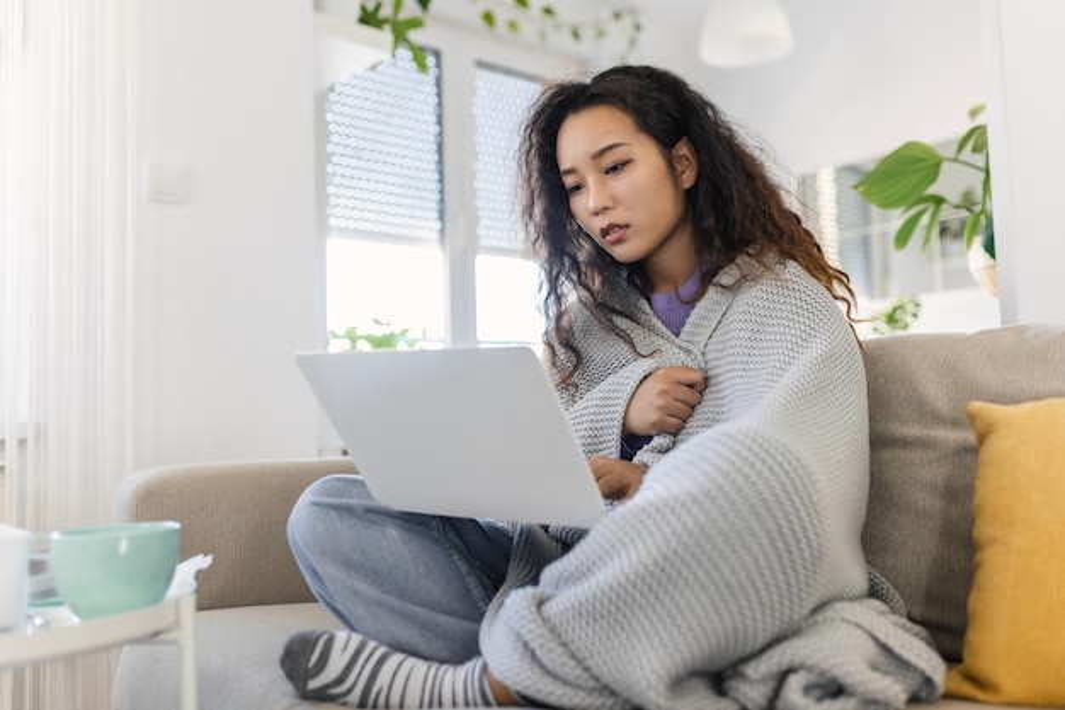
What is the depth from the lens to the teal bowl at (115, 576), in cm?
85.7
